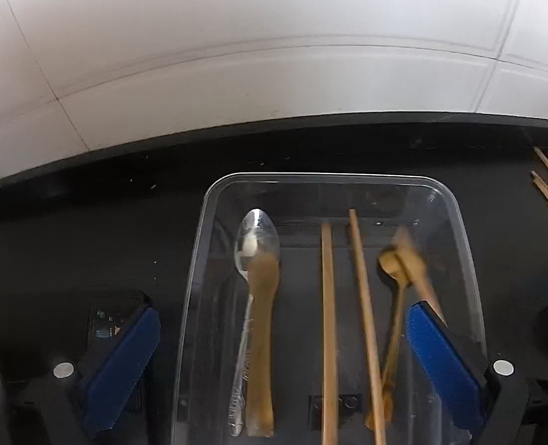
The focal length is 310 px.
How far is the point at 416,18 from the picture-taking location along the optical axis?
21.3cm

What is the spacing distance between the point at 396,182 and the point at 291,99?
0.128m

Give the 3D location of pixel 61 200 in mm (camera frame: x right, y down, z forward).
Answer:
(-243, -26, 288)

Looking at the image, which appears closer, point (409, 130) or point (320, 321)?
point (320, 321)

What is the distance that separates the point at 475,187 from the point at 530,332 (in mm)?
168

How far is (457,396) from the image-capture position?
0.069 meters

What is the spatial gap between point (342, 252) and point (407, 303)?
6.8 centimetres

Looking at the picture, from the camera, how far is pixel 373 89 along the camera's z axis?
0.279 meters

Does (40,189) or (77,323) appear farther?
(40,189)

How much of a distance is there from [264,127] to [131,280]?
0.189 meters

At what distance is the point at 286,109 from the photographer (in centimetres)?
28.9

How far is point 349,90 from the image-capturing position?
0.278 meters

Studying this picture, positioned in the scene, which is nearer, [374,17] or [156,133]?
[374,17]

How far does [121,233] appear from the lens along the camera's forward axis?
0.262m

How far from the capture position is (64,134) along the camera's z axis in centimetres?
26.6

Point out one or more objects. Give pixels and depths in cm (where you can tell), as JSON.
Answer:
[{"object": "clear plastic tray", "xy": [200, 244]}, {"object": "wooden spatula", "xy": [261, 343], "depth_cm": 20.5}, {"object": "small wooden spoon", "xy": [394, 266], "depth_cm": 23.3}, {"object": "white tiled wall", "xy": [280, 22], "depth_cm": 21.8}]

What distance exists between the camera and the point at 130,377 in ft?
0.329

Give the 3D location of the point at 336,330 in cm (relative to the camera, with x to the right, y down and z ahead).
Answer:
(4.5, 7.9, 21.1)
